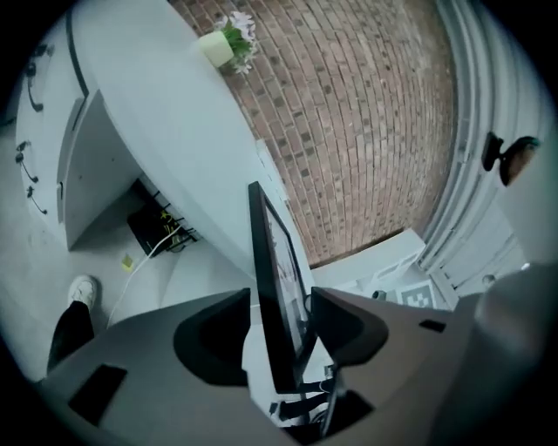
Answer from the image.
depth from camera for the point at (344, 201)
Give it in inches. 33.2
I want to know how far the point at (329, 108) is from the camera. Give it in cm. 48.1
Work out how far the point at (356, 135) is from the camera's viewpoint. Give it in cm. 56.7
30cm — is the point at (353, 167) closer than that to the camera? no
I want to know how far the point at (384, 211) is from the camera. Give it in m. 0.944
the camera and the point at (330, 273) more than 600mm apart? yes
